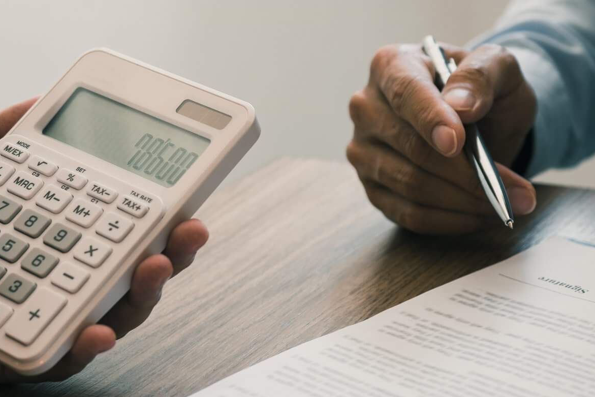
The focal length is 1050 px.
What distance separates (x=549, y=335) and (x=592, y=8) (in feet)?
1.81

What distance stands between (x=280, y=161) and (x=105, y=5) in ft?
2.19

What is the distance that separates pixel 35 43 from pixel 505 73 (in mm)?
826

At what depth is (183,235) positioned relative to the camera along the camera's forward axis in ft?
1.97

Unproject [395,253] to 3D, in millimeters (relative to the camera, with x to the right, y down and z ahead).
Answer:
(70, 40, 767)

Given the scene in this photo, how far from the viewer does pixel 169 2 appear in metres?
1.64

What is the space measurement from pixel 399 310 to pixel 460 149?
0.14 meters

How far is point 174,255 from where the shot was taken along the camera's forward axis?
613mm

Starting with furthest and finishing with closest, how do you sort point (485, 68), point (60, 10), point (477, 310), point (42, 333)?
point (60, 10), point (485, 68), point (477, 310), point (42, 333)

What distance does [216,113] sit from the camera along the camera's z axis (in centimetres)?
63

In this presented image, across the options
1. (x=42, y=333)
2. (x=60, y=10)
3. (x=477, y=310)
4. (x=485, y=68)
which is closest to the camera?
(x=42, y=333)

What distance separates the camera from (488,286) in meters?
0.68

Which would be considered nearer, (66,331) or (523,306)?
(66,331)

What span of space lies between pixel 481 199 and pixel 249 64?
108cm

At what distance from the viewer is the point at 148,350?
2.08 feet

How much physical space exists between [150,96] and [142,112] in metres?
0.01

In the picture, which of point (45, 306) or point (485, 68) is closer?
point (45, 306)

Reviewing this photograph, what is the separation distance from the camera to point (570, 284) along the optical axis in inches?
26.4

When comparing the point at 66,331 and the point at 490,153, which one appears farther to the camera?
the point at 490,153

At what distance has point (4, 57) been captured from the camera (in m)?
1.41

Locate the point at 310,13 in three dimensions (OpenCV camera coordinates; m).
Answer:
(0.02, -0.33, 1.88)

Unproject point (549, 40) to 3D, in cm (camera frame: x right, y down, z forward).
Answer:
(23, -15, 100)

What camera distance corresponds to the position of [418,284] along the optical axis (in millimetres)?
707
